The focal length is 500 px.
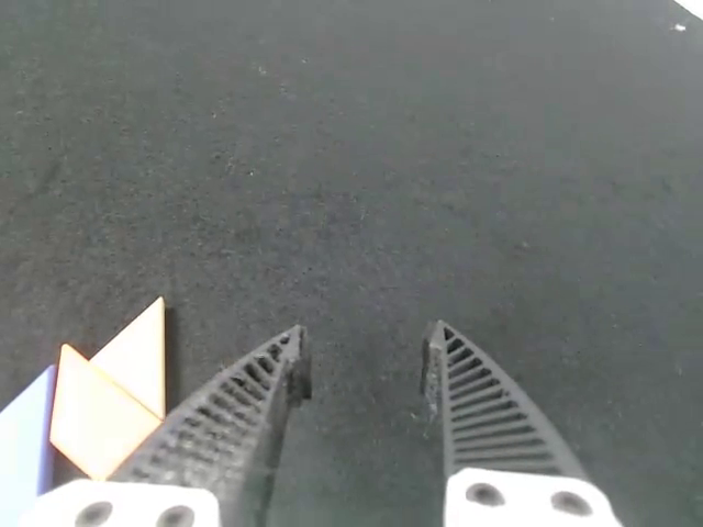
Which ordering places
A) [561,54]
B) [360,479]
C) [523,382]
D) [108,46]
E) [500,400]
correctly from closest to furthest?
[500,400] < [360,479] < [523,382] < [108,46] < [561,54]

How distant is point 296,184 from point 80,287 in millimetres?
101

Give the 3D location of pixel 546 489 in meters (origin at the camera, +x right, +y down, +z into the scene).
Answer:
(0.030, 0.035, 0.075)

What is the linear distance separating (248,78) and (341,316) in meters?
0.15

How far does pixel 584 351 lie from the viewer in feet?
0.67

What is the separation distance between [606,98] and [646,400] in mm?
178

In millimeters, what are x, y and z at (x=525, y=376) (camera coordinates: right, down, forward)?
(71, 47, 197)

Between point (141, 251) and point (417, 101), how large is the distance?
16.4 centimetres

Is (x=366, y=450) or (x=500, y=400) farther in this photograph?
(x=366, y=450)

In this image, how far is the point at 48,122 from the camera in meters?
0.24

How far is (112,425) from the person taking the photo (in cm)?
16.6

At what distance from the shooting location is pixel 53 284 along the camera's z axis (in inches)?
7.83

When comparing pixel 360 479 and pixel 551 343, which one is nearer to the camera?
pixel 360 479

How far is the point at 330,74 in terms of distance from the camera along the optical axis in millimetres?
279

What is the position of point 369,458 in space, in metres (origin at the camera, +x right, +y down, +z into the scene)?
(0.009, 0.071, 0.176)

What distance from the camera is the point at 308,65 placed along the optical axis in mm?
281

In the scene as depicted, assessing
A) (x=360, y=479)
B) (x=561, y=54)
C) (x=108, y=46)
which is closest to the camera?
(x=360, y=479)

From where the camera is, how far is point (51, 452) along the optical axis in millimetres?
161

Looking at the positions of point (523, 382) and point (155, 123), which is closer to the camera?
point (523, 382)

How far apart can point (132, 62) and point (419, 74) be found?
157 millimetres

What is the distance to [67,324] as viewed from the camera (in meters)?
0.19

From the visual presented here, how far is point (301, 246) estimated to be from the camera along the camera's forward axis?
0.22 metres

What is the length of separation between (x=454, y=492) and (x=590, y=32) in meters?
0.34
